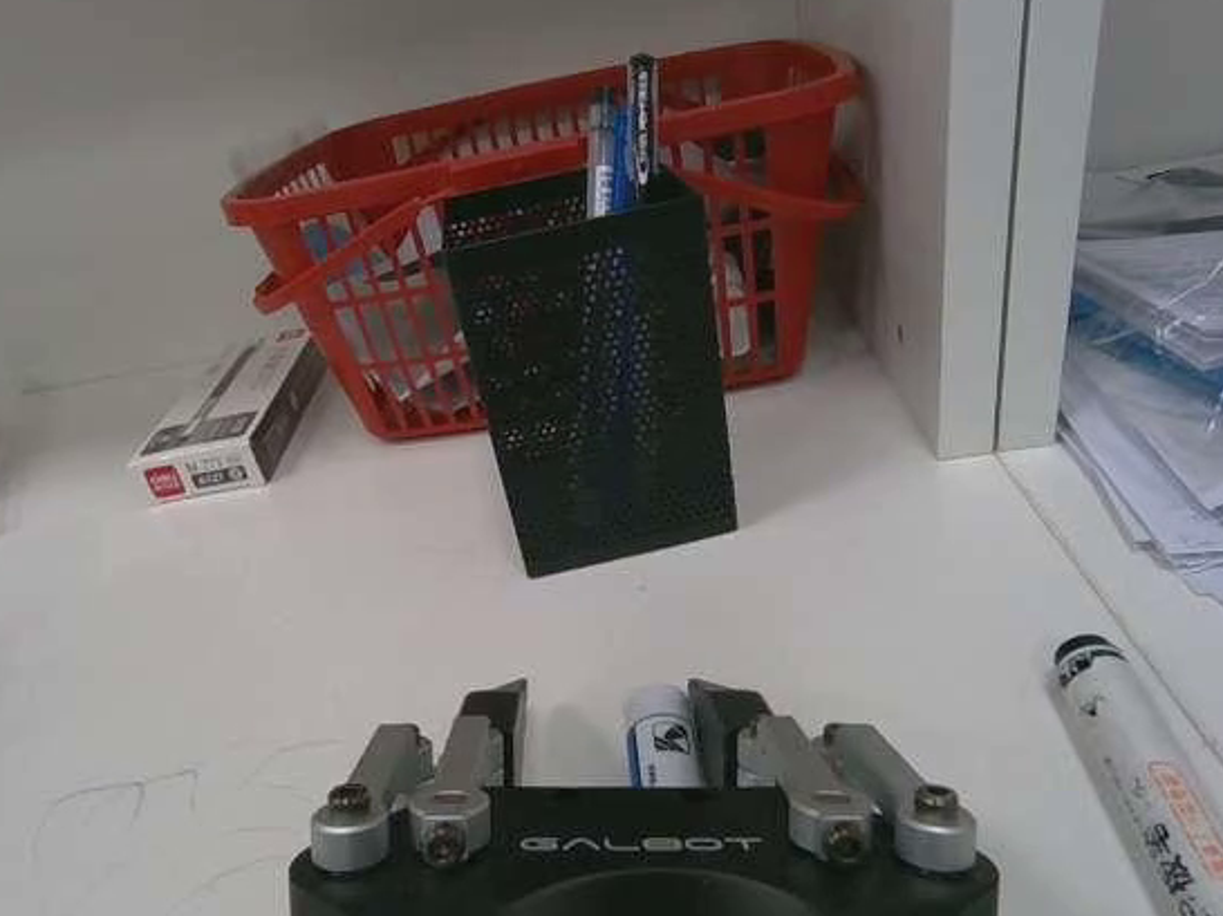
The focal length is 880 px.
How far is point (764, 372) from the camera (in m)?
0.368
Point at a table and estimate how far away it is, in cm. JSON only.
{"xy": [131, 684], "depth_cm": 28.4}
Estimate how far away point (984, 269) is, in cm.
26.4
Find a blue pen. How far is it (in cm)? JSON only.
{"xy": [657, 737], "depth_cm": 20.4}
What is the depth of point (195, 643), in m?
0.297
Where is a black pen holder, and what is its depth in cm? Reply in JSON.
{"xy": [601, 381], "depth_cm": 25.7}
